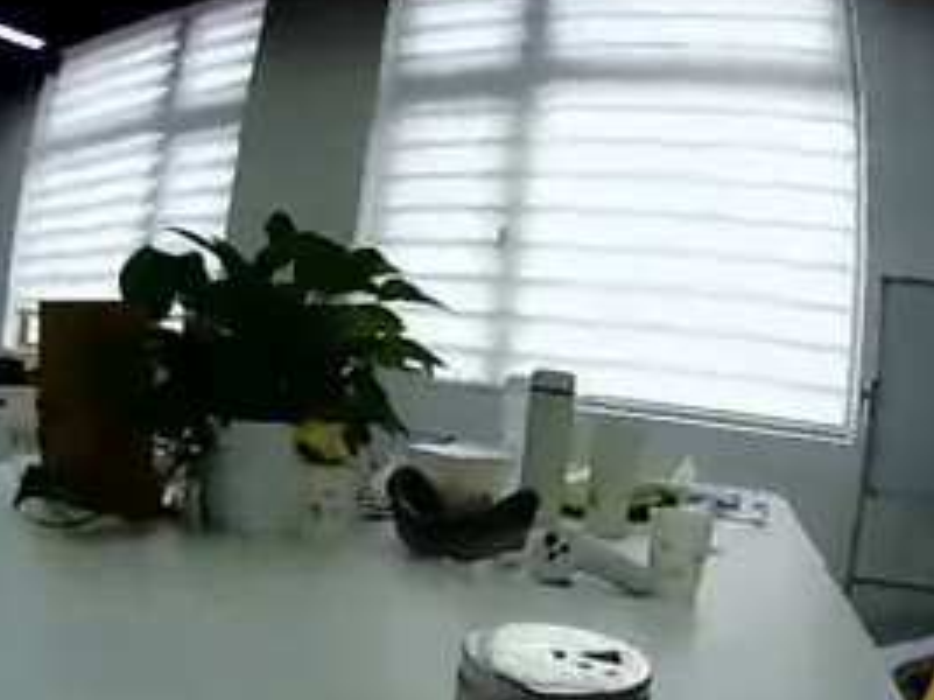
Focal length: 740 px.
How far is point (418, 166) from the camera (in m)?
2.534
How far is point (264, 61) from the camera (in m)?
2.744
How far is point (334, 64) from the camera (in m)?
2.608
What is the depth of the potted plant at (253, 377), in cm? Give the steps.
Physical span ≈ 31.5 cm
Edge pixels: (144, 397), (419, 347)
Span in the image = √((419 - 144)² + (397 - 347)²) = 280 px
Distance = focal length × physical span / span in the image = 740 × 31.5 / 280 = 83.2 cm
